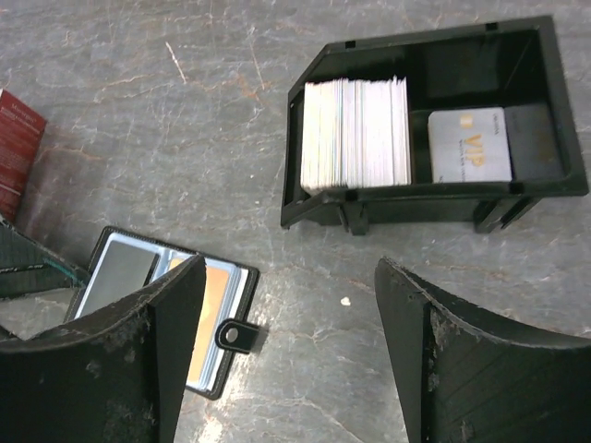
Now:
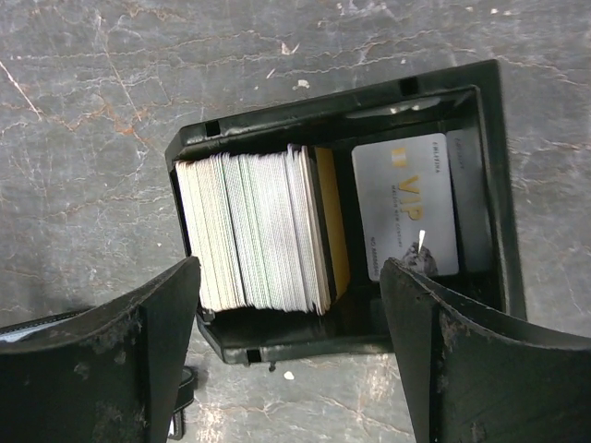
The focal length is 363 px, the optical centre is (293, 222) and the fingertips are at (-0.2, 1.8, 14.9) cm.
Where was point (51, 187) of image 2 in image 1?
[173, 128]
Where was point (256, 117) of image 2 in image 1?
[381, 40]
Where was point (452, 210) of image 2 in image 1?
[508, 161]
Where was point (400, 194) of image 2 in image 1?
[466, 146]
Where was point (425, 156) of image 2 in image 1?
[487, 122]
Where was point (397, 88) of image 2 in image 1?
[482, 27]
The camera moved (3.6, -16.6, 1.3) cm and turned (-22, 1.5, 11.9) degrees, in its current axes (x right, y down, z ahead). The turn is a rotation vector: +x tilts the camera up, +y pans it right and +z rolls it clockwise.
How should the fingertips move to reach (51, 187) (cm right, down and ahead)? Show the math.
In image 1: (173, 128)
Lens distortion: small
Corrected for the turn = (173, 128) rotated by (22, -1.5, -11.9) degrees = (102, -11)
Disparity in y = -11 - 187 = -198 px
Pixels from centre = -11 - 222 = -233 px
Depth = (focal length * move down - pixels from centre * move ahead) / disparity = (363 * (-16.6) - (-233) * 1.3) / (-198) = (-6025.8 - (-302.9)) / (-198) = -5722.9 / (-198) = 28.9 cm
Right of the camera ~ -19.6 cm
Down from the camera ~ -2.8 cm
Offset = (right, down, depth) - fingertips = (-19.6, -2.8, 28.9) - (-0.2, 1.8, 14.9) = (-19.4, -4.6, 14.0) cm
Would closing now pinch that exact spot? no
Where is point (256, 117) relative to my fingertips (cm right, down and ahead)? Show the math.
In image 1: (381, 40)
Lens distortion: small
Corrected for the turn = (381, 40) rotated by (22, -1.5, -11.9) degrees = (330, -209)
Disparity in y = -209 - 117 = -326 px
Pixels from centre = -209 - 222 = -431 px
Depth = (focal length * move down - pixels from centre * move ahead) / disparity = (363 * (-16.6) - (-431) * 1.3) / (-326) = (-6025.8 - (-560.3)) / (-326) = -5465.5 / (-326) = 16.8 cm
Right of the camera = (x - centre x) * depth / focal length = (256 - 293) * 16.8 / 363 = -1.7 cm
Down from the camera = (y - centre y) * depth / focal length = (117 - 222) * 16.8 / 363 = -4.9 cm
Offset = (right, down, depth) - fingertips = (-1.7, -4.9, 16.8) - (-0.2, 1.8, 14.9) = (-1.5, -6.7, 1.9) cm
Would closing now pinch that exact spot? no
